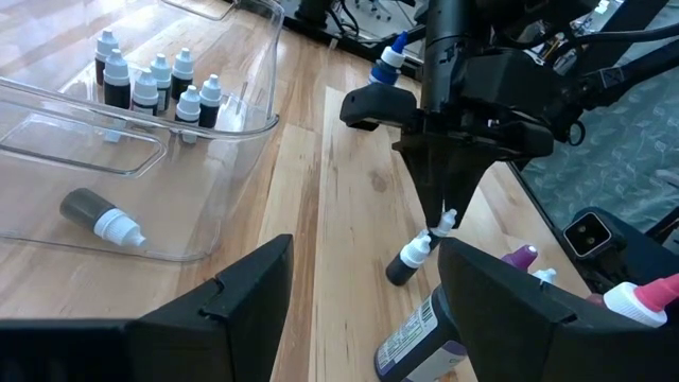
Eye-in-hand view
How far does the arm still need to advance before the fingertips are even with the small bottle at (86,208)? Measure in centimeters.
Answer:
Approximately 8.0 cm.
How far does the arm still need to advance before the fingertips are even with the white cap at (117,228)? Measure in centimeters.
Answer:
Approximately 7.6 cm.
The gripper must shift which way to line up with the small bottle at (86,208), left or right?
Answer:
Going by the photo, left.
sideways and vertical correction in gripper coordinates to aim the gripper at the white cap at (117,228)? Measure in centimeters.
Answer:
Move 13.7 cm to the left and 2.8 cm down.
